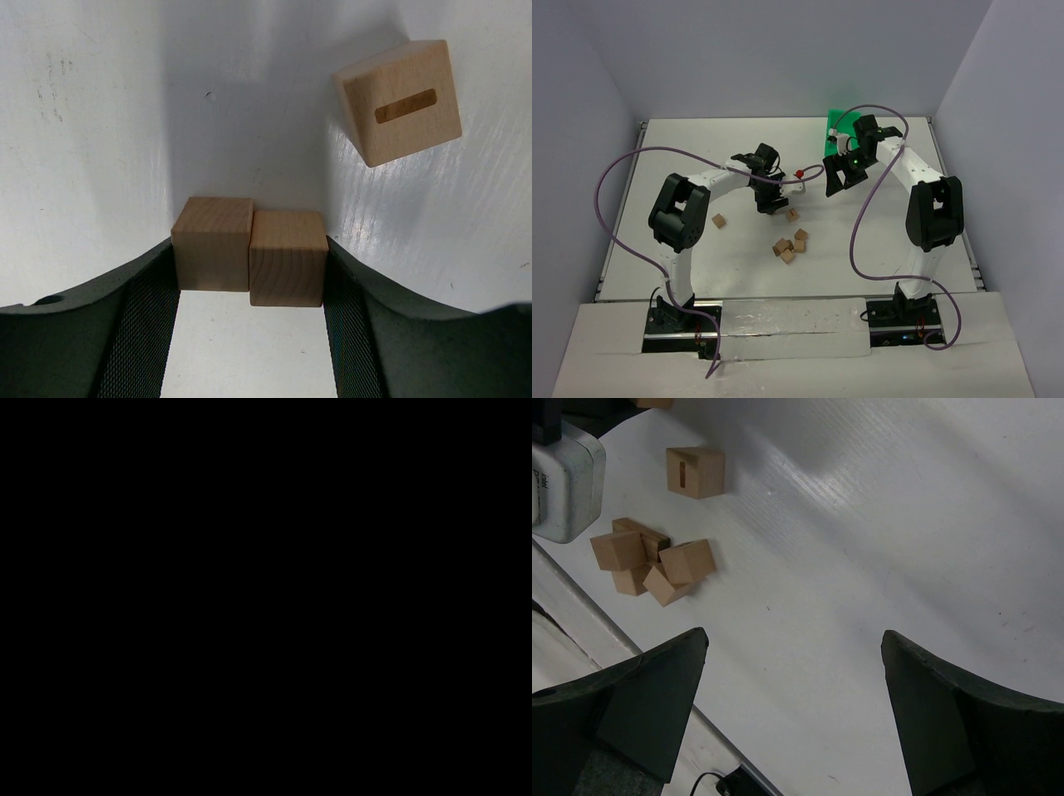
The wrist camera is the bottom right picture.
If I'm looking through this camera, how far away is the slotted block at x=697, y=471?
22.6 cm
Does the slotted block at x=697, y=471 appear on the left or right relative to the tool tip?
Left
